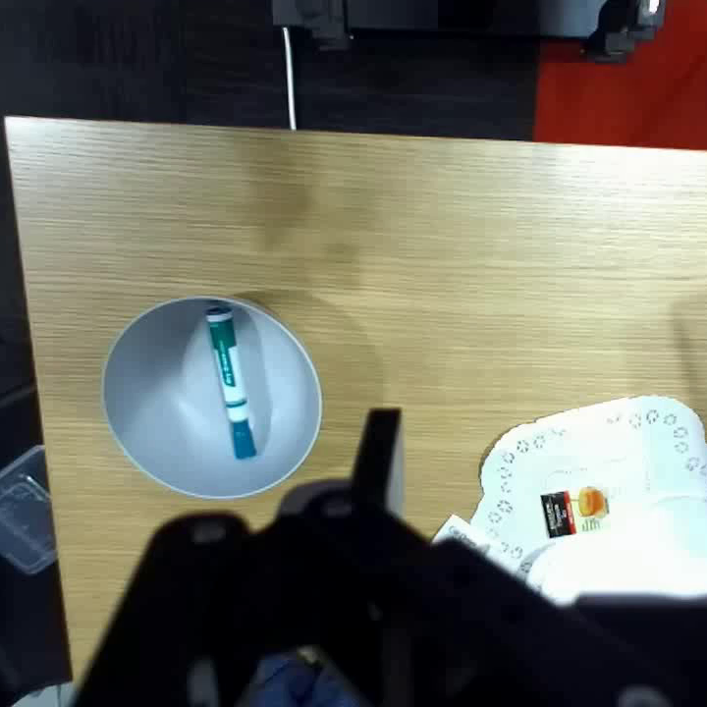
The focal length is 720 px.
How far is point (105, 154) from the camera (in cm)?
57.6
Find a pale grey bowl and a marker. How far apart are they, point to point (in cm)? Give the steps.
Pale grey bowl: pixel (163, 394), depth ≈ 61.7 cm
Marker: pixel (215, 315), depth ≈ 58.3 cm
Gap in the image plane ≈ 8.6 cm
Depth gap = 61.7 - 58.3 = 3.4 cm
Total distance = √(gap in the image plane² + depth gap²) = √(8.6² + 3.4²) = 9.2 cm
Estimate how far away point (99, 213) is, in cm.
58.8
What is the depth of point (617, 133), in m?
1.398
